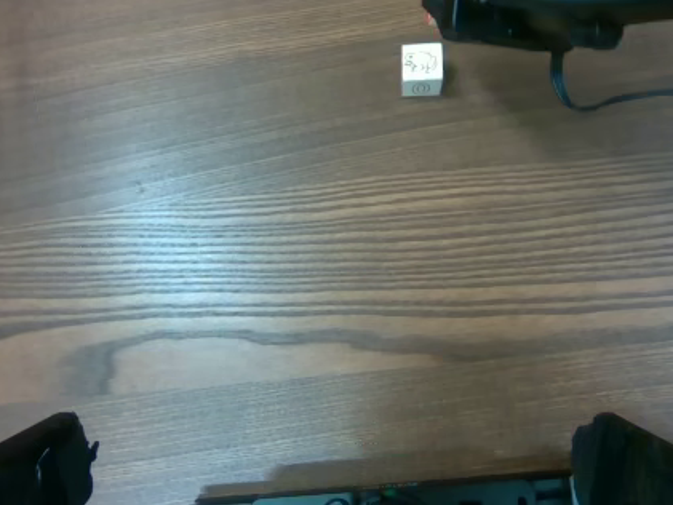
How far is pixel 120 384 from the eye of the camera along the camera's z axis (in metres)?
0.42

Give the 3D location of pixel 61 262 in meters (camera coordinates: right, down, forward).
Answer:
(-0.233, 0.009, 0.439)

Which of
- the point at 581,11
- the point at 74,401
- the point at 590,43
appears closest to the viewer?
the point at 581,11

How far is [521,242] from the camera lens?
0.40 m

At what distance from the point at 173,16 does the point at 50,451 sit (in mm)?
455

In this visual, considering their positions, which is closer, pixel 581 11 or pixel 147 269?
pixel 581 11

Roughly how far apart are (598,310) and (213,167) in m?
0.32

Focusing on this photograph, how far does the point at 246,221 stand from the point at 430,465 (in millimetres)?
237

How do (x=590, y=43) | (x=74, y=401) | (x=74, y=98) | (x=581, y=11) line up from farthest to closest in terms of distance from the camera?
(x=74, y=98) → (x=74, y=401) → (x=590, y=43) → (x=581, y=11)

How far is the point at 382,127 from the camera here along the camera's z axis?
421 millimetres

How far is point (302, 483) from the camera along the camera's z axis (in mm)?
393

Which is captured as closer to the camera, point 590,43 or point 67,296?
point 590,43

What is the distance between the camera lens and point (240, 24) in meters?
0.45

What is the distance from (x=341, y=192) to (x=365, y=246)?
48mm

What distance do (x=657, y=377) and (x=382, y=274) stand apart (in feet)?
0.70

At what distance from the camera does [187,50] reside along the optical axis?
45.2 cm

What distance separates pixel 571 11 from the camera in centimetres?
21.3

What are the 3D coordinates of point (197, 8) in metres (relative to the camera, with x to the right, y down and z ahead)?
(-0.122, -0.214, 0.456)

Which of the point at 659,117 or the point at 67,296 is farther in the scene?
the point at 67,296

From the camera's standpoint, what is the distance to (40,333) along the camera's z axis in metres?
0.43

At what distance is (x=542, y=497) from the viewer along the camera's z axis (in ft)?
1.12

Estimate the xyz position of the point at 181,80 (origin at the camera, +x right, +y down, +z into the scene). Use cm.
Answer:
(-13.4, -14.8, 44.8)

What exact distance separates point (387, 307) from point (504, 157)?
5.88 inches
